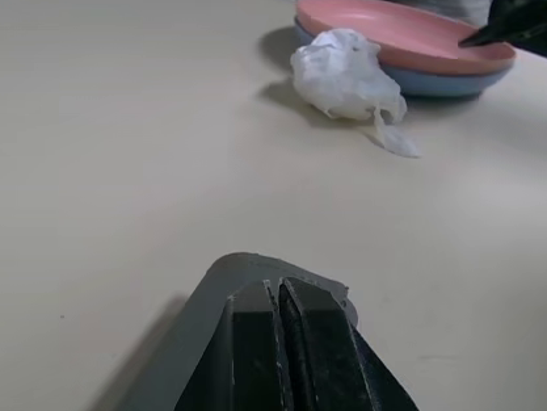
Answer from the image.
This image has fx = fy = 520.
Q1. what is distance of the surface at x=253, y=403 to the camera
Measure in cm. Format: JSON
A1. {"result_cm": 6.1}

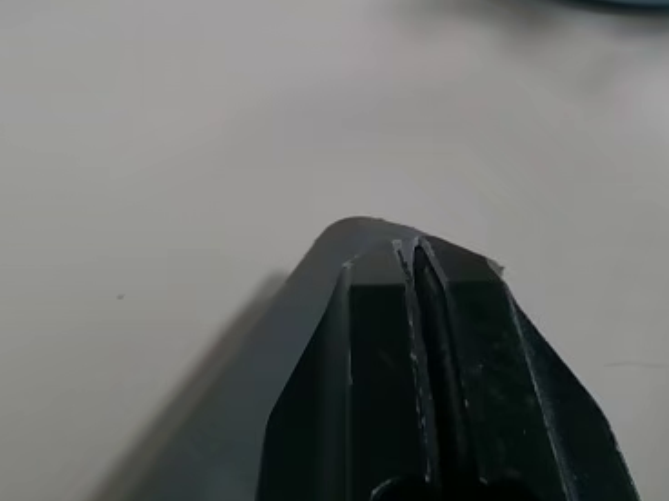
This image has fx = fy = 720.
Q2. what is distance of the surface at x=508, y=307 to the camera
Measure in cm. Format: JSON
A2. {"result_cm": 7.5}

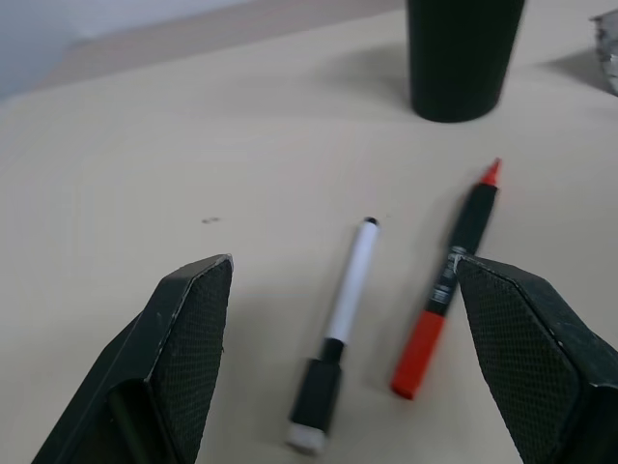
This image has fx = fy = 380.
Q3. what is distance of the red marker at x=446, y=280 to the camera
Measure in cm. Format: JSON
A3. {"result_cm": 15.8}

